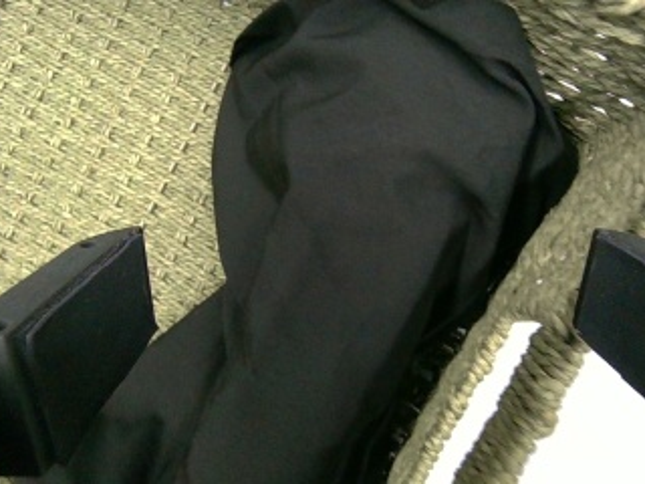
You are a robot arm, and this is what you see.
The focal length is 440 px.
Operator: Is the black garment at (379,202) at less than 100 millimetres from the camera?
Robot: no
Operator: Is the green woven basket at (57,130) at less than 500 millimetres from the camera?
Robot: yes
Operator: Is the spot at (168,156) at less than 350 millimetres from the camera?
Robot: yes
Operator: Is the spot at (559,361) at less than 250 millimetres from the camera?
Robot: yes
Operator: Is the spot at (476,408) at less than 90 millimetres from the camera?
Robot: no
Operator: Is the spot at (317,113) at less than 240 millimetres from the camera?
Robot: yes
